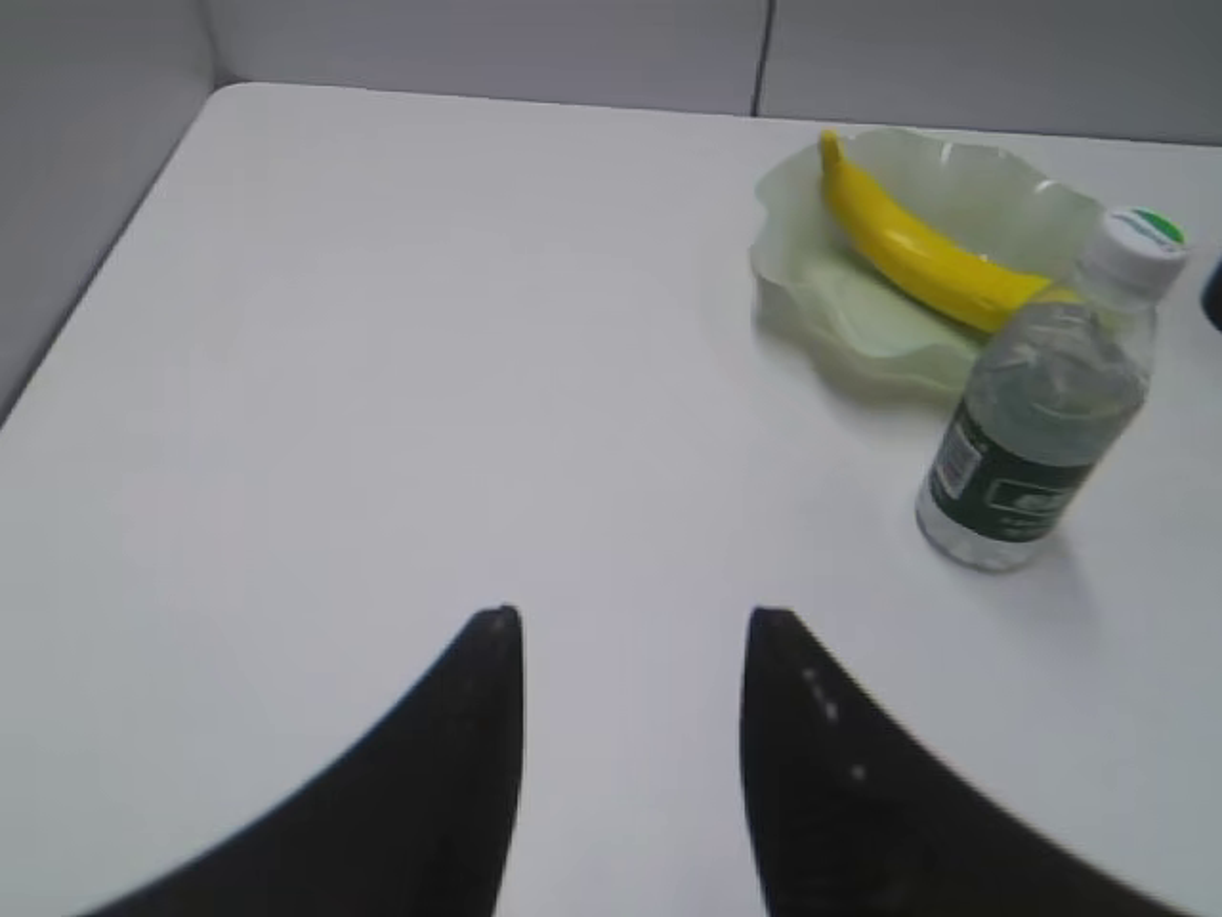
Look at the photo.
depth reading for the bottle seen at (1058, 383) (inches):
13.9
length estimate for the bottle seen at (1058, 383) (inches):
6.5
